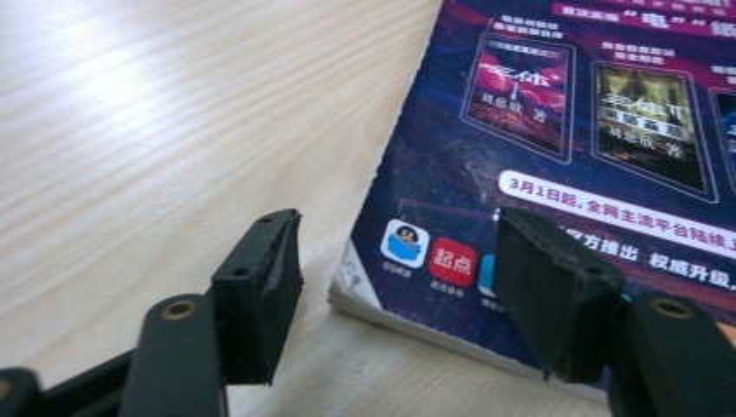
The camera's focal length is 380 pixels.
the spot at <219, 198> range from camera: 14 centimetres
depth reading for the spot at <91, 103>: 16 centimetres
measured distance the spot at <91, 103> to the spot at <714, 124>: 26 centimetres
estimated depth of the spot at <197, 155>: 15 centimetres
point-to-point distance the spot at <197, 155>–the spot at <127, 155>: 3 centimetres
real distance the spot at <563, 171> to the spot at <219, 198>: 12 centimetres
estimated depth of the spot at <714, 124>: 15 centimetres
